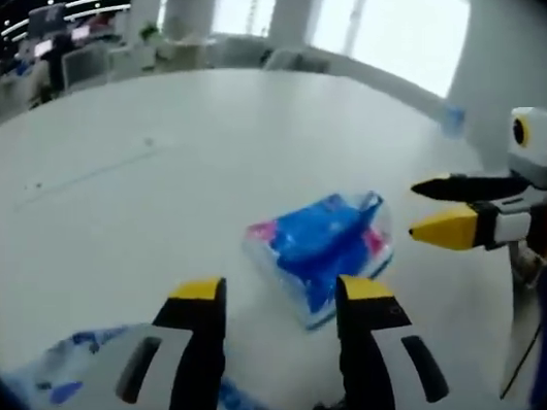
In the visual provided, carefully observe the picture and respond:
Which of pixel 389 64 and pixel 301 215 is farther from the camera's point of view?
pixel 389 64

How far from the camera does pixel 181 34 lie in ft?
12.22

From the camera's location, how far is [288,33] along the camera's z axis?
2.15m

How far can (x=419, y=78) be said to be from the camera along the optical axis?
1436 millimetres

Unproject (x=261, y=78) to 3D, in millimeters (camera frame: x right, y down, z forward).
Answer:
(-49, -488, 750)

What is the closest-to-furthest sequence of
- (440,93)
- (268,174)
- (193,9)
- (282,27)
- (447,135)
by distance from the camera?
1. (268,174)
2. (447,135)
3. (440,93)
4. (282,27)
5. (193,9)

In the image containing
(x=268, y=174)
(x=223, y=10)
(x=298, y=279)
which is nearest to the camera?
(x=298, y=279)

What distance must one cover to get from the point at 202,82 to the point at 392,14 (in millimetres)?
2103

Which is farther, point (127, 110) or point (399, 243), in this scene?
point (127, 110)

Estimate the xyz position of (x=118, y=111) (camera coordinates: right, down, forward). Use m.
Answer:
(-0.347, -0.197, 0.362)

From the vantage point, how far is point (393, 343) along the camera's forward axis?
6.2 centimetres

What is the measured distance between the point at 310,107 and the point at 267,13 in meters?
2.91

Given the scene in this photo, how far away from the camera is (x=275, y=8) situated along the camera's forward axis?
81.49 inches

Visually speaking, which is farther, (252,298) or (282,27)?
(282,27)

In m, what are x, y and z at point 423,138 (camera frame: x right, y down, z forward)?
(0.540, -0.229, 0.626)

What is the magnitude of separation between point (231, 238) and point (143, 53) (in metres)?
3.09

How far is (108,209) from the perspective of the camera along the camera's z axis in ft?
0.61

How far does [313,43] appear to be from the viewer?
204.1 centimetres

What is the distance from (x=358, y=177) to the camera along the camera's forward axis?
0.32 metres

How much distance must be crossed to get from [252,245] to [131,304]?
0.12m

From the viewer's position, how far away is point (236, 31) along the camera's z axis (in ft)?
8.88

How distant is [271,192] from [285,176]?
0.04 metres

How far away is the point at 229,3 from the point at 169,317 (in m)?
4.33
